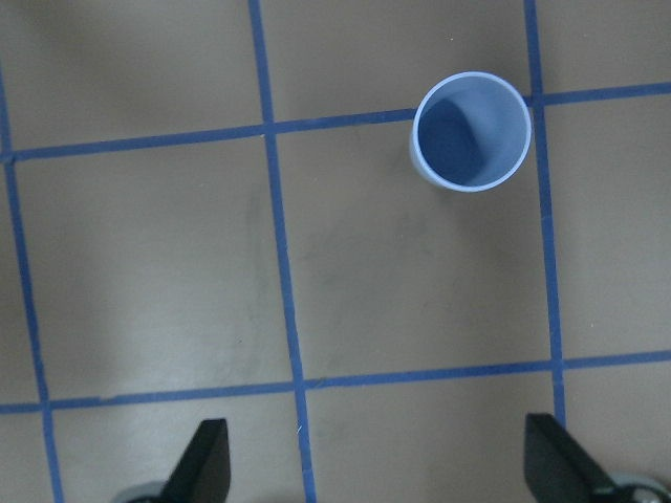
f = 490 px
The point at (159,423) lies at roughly 18 inches from the camera.
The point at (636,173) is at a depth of 17 inches.
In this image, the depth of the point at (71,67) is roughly 17 inches.
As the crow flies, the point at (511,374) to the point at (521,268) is 4 inches.
